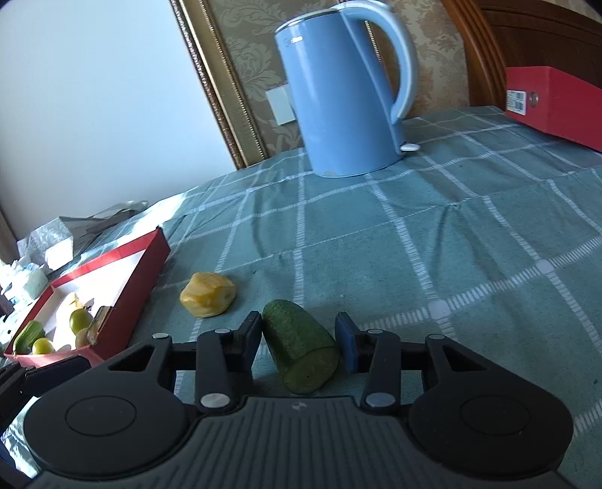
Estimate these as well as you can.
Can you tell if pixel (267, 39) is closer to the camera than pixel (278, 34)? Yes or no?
no
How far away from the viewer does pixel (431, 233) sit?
20.5 cm
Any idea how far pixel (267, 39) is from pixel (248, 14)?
8.3 cm
